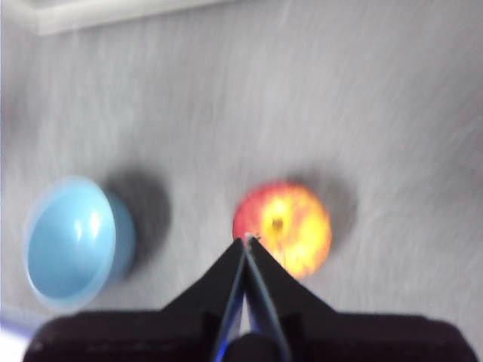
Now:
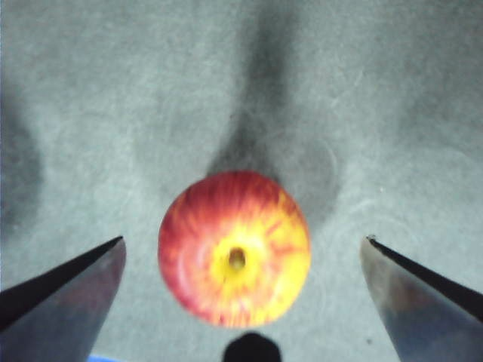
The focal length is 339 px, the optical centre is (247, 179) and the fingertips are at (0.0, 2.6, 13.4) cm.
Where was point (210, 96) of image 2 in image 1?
[269, 159]
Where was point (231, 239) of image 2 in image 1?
[271, 210]
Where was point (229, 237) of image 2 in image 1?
[271, 208]
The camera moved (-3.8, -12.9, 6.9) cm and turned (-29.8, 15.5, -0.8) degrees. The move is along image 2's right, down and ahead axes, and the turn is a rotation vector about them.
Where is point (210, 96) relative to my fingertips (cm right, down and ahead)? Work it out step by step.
Match in image 1: (269, 159)
Lens distortion: small
With the camera's turn undone = (269, 159) rotated by (29.8, -15.5, 0.8) degrees = (171, -47)
Parallax in y = -47 − 96 = -143 px
Pixels from centre = -47 − 179 = -226 px
Depth = (focal length × move down − pixels from centre × move ahead) ÷ parallax = (339 × (-12.9) − (-226) × 6.9) ÷ (-143) = (-4373.1 − (-1559.4)) ÷ (-143) = -2813.7 ÷ (-143) = 19.7 cm
Right of the camera = (x − centre x) × depth ÷ focal length = (210 − 247) × 19.7 ÷ 339 = -2.2 cm
Down from the camera = (y − centre y) × depth ÷ focal length = (96 − 179) × 19.7 ÷ 339 = -4.8 cm
Offset = (right, down, depth) − fingertips = (-2.2, -4.8, 19.7) − (0.0, 2.6, 13.4) = (-2.2, -7.4, 6.3) cm
Would closing now pinch that exact spot? no
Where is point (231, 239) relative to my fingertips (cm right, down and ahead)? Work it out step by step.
Match in image 1: (271, 210)
Lens distortion: small
With the camera's turn undone = (271, 210) rotated by (29.8, -15.5, 0.8) degrees = (175, 21)
Parallax in y = 21 − 239 = -218 px
Pixels from centre = 21 − 179 = -158 px
Depth = (focal length × move down − pixels from centre × move ahead) ÷ parallax = (339 × (-12.9) − (-158) × 6.9) ÷ (-218) = (-4373.1 − (-1090.2)) ÷ (-218) = -3282.9 ÷ (-218) = 15.1 cm
Right of the camera = (x − centre x) × depth ÷ focal length = (231 − 247) × 15.1 ÷ 339 = -0.7 cm
Down from the camera = (y − centre y) × depth ÷ focal length = (239 − 179) × 15.1 ÷ 339 = 2.7 cm
Offset = (right, down, depth) − fingertips = (-0.7, 2.7, 15.1) − (0.0, 2.6, 13.4) = (-0.7, 0.1, 1.7) cm
Would closing now pinch that exact spot? maybe
